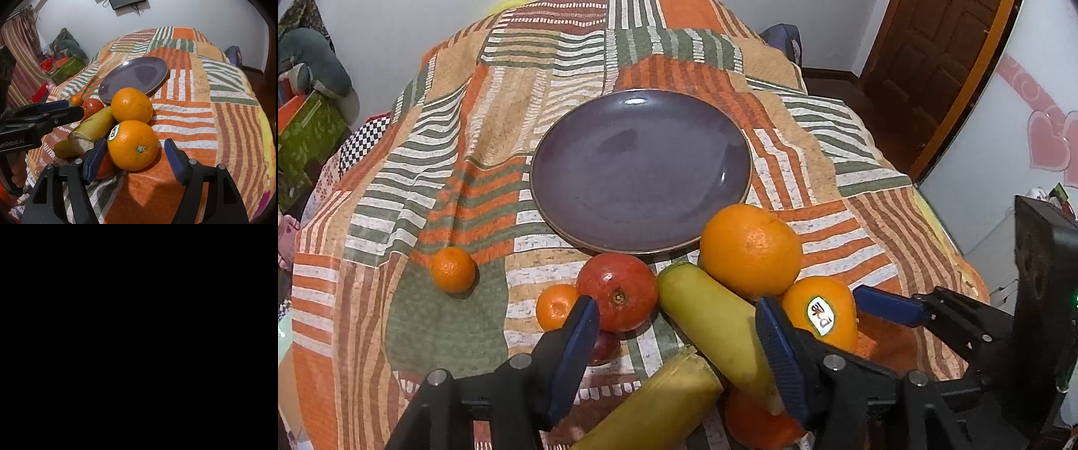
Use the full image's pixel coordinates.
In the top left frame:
Distance of the point at <127, 161> from the lens in centimetres?

10 centimetres

Which is at less depth: the sticker at pixel <114, 132> or the point at <134, 36>?

the sticker at pixel <114, 132>

distance from camera to the point at <156, 28> in centimetres?

49 centimetres

which of the point at <176, 45> and the point at <107, 88> does the camera see from farther away

the point at <176, 45>

